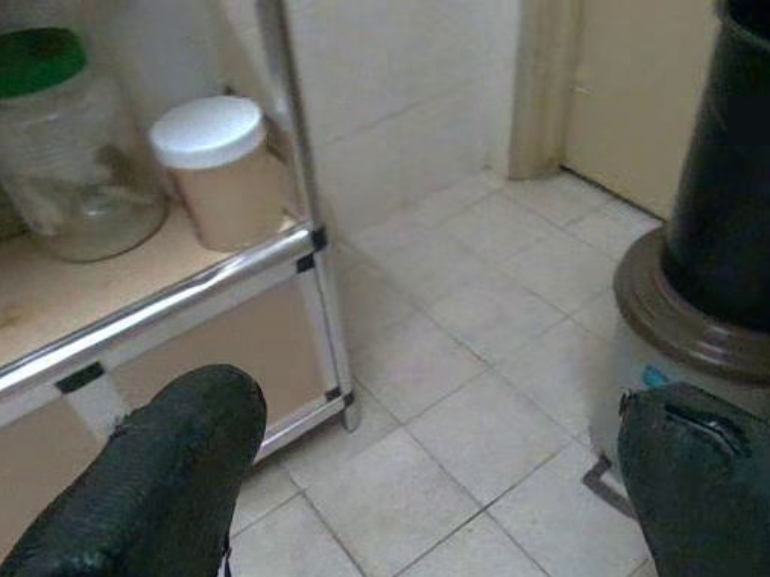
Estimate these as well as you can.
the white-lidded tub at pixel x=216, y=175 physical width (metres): 0.102
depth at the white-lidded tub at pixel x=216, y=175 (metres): 0.608
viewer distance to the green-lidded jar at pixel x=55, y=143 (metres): 0.592
